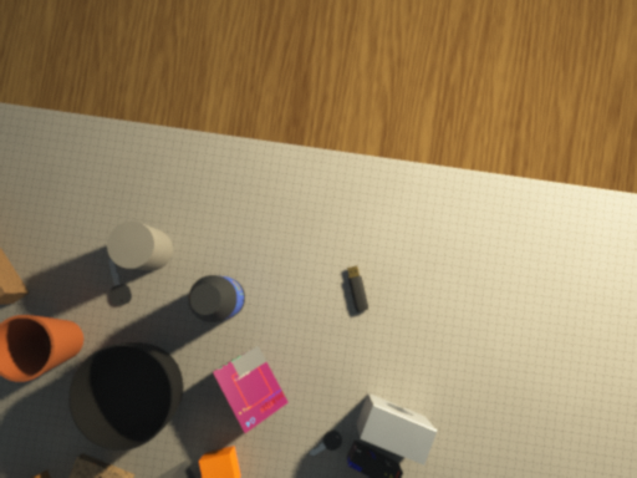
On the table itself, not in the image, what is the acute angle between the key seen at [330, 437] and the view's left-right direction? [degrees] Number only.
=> 31
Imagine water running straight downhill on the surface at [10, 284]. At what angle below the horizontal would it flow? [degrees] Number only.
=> 90
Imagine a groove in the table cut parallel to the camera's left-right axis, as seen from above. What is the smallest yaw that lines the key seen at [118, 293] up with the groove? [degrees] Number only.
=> 74
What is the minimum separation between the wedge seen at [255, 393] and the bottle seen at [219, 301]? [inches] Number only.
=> 1.7
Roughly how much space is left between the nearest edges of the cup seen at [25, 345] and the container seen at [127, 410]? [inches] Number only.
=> 0.8
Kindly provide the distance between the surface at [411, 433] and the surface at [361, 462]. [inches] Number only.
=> 2.7
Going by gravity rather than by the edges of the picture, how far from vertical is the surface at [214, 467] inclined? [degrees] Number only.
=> 90
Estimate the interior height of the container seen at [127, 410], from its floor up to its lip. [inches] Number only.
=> 2.2
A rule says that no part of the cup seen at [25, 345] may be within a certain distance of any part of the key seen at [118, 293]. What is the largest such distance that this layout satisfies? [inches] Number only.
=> 1.8
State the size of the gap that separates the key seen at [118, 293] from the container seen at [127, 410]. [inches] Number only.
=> 1.8
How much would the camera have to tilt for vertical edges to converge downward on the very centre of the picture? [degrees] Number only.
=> 5
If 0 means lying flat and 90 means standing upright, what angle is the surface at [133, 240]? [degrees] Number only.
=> 0
